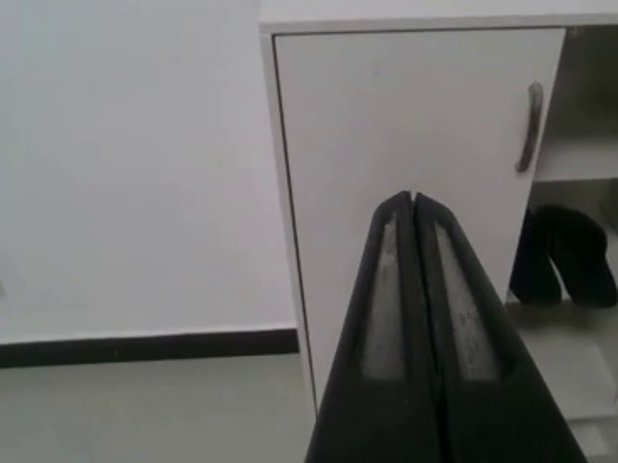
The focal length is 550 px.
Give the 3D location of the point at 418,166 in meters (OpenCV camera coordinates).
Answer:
(0.107, -0.063, 0.527)

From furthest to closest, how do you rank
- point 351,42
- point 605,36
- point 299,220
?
point 605,36, point 299,220, point 351,42

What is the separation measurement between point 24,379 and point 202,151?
25.36 inches

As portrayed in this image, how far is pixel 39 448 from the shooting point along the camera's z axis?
104.6 cm

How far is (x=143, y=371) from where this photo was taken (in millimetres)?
1134

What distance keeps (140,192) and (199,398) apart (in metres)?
0.426

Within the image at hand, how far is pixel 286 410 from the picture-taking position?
1.047 meters

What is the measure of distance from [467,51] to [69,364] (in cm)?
101.6

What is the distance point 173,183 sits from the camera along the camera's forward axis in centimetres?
88.5

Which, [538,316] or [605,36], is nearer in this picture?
[605,36]

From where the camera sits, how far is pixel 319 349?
70.1cm

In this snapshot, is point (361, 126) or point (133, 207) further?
point (133, 207)

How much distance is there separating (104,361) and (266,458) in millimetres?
392

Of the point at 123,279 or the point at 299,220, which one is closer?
the point at 299,220

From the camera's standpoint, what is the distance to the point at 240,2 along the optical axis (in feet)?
2.323

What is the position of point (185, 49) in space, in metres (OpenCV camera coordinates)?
(-0.160, -0.240, 0.749)

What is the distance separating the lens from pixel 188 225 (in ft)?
3.077

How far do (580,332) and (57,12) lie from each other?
0.949m

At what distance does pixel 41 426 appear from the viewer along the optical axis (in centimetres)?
107.4

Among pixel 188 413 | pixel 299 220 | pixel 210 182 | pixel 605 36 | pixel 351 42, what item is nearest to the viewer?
pixel 351 42

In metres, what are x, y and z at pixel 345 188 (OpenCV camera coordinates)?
(0.036, -0.042, 0.539)

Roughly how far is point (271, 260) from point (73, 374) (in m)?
0.485

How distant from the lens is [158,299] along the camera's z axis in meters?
1.055
